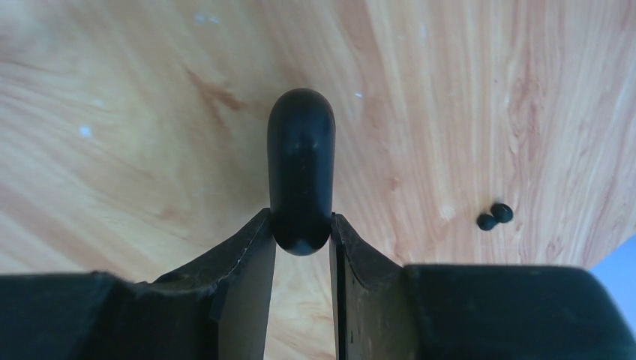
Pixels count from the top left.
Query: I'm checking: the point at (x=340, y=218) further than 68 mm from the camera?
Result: yes
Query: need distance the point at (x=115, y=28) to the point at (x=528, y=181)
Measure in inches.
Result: 11.4 in
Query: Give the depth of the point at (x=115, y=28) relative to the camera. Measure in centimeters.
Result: 9.6 cm
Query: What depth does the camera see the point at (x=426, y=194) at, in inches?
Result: 8.1 in
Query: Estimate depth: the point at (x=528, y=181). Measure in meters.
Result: 0.259 m
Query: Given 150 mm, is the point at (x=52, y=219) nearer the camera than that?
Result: yes
